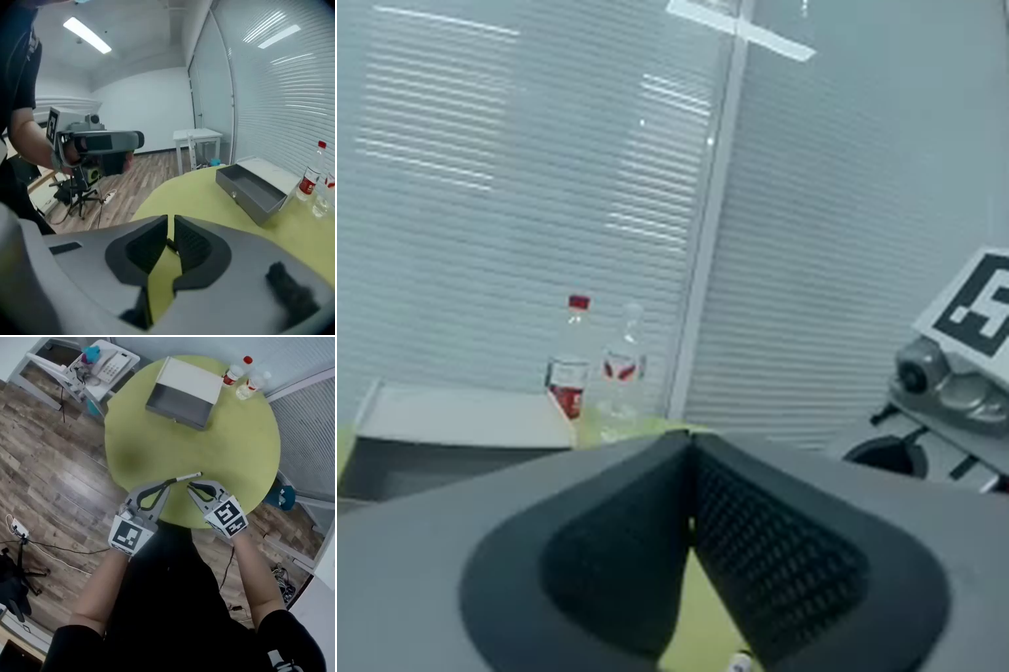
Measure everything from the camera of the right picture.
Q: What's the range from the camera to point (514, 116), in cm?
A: I'd estimate 70.9 centimeters.
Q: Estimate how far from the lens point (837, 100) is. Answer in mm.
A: Maybe 882 millimeters.
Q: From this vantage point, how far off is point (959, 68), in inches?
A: Point (959, 68) sits about 38.7 inches away.
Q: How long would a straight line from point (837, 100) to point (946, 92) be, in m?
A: It comes to 0.494 meters.
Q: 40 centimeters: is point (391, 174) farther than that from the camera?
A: Yes.
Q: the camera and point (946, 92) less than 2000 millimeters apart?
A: Yes.
